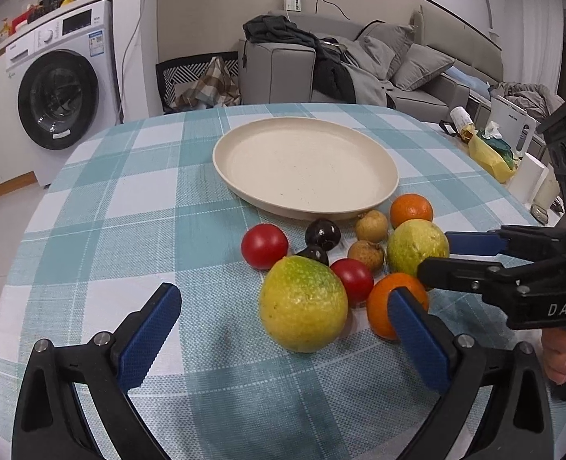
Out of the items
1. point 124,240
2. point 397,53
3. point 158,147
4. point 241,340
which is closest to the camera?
point 241,340

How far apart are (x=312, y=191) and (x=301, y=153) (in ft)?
0.245

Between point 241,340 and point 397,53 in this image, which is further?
point 397,53

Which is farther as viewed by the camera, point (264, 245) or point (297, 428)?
point (264, 245)

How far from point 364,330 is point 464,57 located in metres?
2.800

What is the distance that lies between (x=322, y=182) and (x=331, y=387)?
0.194m

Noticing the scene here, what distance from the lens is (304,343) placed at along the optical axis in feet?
0.374

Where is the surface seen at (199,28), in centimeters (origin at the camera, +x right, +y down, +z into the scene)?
(-51.4, -120.8, 108.0)

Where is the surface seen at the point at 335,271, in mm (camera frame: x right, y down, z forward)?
(32, 26, 152)

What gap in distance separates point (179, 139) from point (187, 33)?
1.371 meters

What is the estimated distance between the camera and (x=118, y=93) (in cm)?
81.9

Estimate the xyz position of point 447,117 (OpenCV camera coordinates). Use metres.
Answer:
(1.039, -0.688, 1.208)

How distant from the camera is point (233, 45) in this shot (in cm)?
123.5

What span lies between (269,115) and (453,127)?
71.5cm

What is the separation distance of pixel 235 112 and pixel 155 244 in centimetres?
30.6

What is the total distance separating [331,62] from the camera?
857 mm

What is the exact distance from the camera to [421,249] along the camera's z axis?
143 mm

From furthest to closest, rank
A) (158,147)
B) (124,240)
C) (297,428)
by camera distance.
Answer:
(158,147)
(124,240)
(297,428)

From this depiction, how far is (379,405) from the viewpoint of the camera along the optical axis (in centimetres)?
11.2

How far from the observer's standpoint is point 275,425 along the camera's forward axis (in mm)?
104

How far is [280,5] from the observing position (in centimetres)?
109.5

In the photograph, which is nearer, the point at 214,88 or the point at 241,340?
the point at 241,340

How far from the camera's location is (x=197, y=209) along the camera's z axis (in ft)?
0.716
